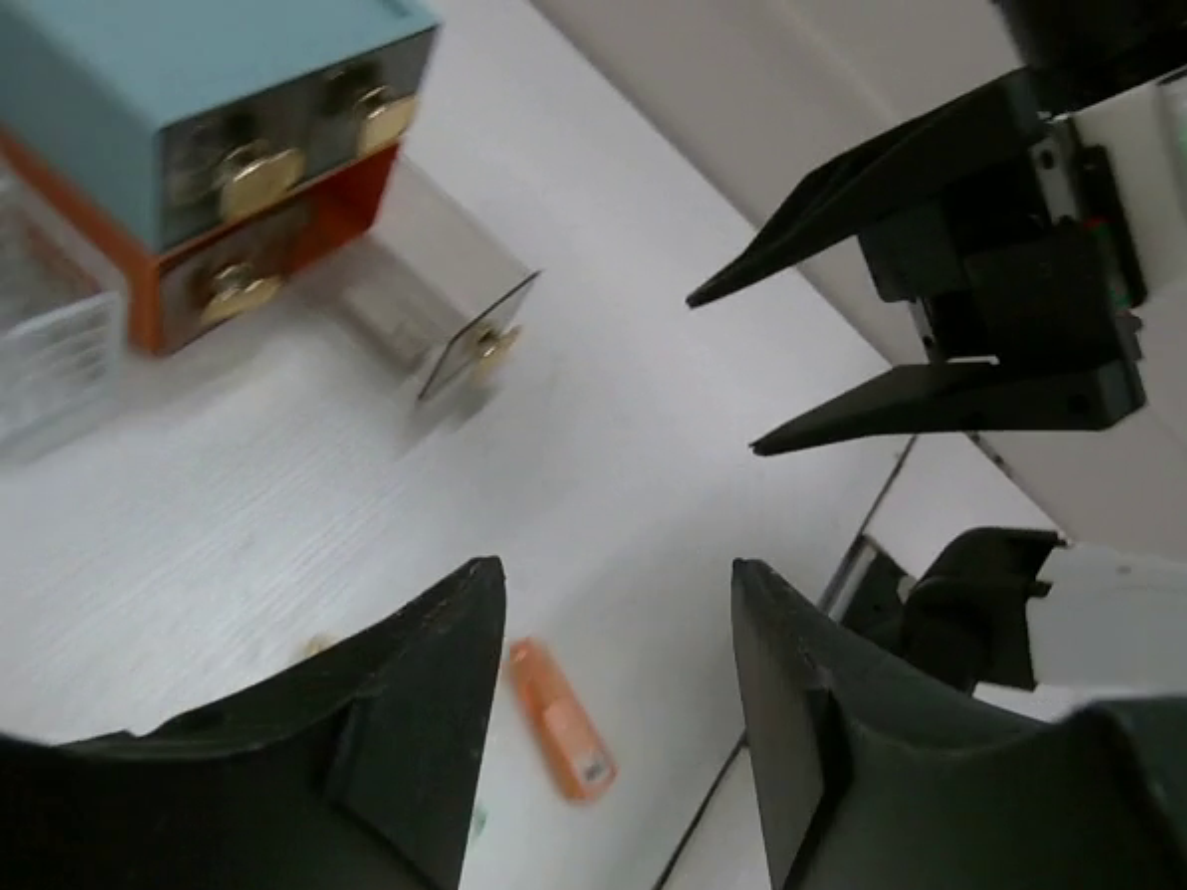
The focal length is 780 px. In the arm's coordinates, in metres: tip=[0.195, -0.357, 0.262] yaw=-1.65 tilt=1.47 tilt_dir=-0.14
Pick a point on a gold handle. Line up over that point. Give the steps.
Gold handle: pixel (387, 114)
Where the gripper would land: (357, 802)
Error right in the image ≈ -0.063 m (as if seen from straight overhead; perspective puts the point's pixel right of the landing spot)
Error up in the image ≈ 0.285 m
Image right, in the arm's axes = (cos(yaw), sin(yaw)) = (cos(-1.65), sin(-1.65)) = (-0.079, -0.997)
Image up, in the arm's axes = (-sin(yaw), cos(yaw)) = (0.997, -0.079)
Move = error right × image right + error up × image up = -0.063 × (-0.079, -0.997) + 0.285 × (0.997, -0.079) = (0.289, 0.040) m
Target = tip + move = (0.195, -0.357) + (0.289, 0.040) = (0.484, -0.317) m
Length of the move = √(0.289² + 0.040²) = 0.292 m
Already lined up (within 0.02 m)? 0.292 ≥ 0.02, so no
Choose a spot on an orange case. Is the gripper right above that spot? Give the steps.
Orange case: pixel (343, 200)
Where the gripper would land: (357, 802)
Error right in the image ≈ -0.073 m
Error up in the image ≈ 0.298 m
Image right, in the arm's axes = (cos(yaw), sin(yaw)) = (cos(-1.65), sin(-1.65)) = (-0.079, -0.997)
Image up, in the arm's axes = (-sin(yaw), cos(yaw)) = (0.997, -0.079)
Move = error right × image right + error up × image up = -0.073 × (-0.079, -0.997) + 0.298 × (0.997, -0.079) = (0.303, 0.049) m
Target = tip + move = (0.195, -0.357) + (0.303, 0.049) = (0.498, -0.308) m
Length of the move = √(0.303² + 0.049²) = 0.307 m
Lined up (within 0.02 m)? 0.307 ≥ 0.02, so no
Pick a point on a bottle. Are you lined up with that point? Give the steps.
Bottle: pixel (582, 765)
Where the gripper would land: (357, 802)
Error right in the image ≈ 0.101 m
Error up in the image ≈ 0.024 m
Image right, in the arm's axes = (cos(yaw), sin(yaw)) = (cos(-1.65), sin(-1.65)) = (-0.079, -0.997)
Image up, in the arm's axes = (-sin(yaw), cos(yaw)) = (0.997, -0.079)
Move = error right × image right + error up × image up = 0.101 × (-0.079, -0.997) + 0.024 × (0.997, -0.079) = (0.016, -0.103) m
Target = tip + move = (0.195, -0.357) + (0.016, -0.103) = (0.211, -0.460) m
Length of the move = √(0.016² + (-0.103)²) = 0.104 m
Lined up (within 0.02 m)? 0.104 ≥ 0.02, so no
